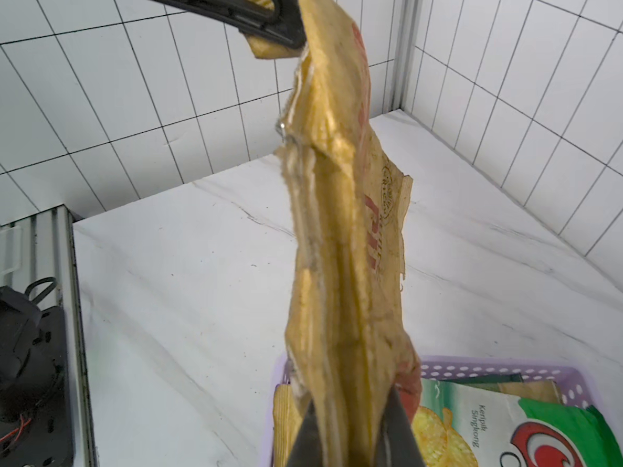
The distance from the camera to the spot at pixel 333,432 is 3in.
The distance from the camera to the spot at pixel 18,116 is 22in.
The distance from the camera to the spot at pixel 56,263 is 23in.
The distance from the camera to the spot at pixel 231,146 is 29in.
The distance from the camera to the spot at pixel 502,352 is 18in.
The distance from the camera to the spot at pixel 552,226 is 24in.
